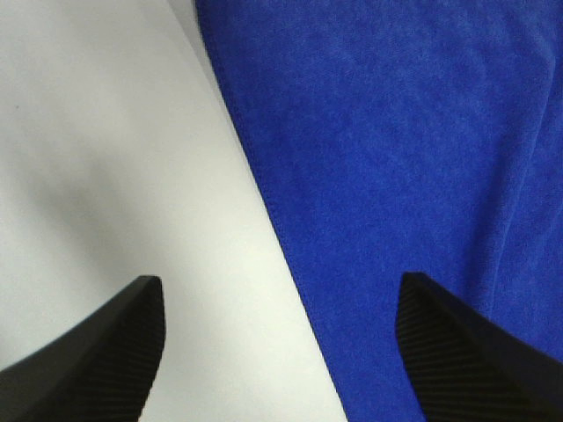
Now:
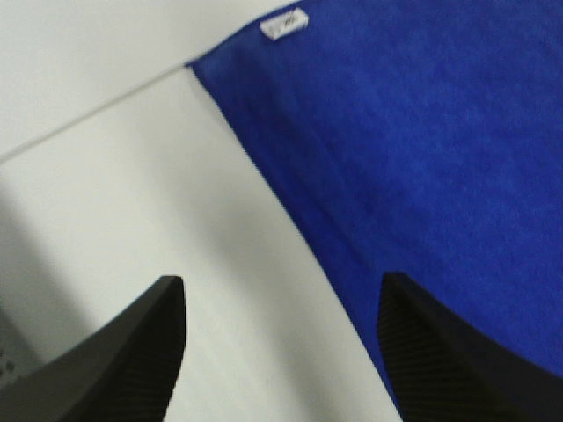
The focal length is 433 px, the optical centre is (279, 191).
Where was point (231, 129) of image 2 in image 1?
out of view
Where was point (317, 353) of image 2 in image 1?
[84, 64]
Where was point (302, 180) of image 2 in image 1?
out of view
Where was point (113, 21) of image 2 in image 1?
out of view
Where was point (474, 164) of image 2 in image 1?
out of view
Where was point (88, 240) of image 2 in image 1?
out of view
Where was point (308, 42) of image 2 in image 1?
out of view
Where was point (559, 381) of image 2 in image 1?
on the gripper
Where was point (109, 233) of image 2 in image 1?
out of view
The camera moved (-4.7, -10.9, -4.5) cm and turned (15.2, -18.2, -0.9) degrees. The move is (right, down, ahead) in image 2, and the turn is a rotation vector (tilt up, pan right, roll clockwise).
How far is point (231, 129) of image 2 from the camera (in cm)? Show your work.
Match in image 1: out of view, so can't triangulate
Estimated depth ≈ 30.3 cm
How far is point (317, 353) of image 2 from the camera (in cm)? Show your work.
Match in image 1: (84, 64)
Lens distortion: small
With the camera's turn undone = (84, 64) rotated by (-15.2, 18.2, 0.9) degrees = (239, 187)
Disparity in y = 187 - 353 = -166 px
Pixels from centre = 187 - 191 = -4 px
Depth = (focal length * move down - pixels from centre * move ahead) / disparity = (433 * (-10.9) - (-4) * (-4.5)) / (-166) = (-4719.7 - 18) / (-166) = -4737.7 / (-166) = 28.5 cm
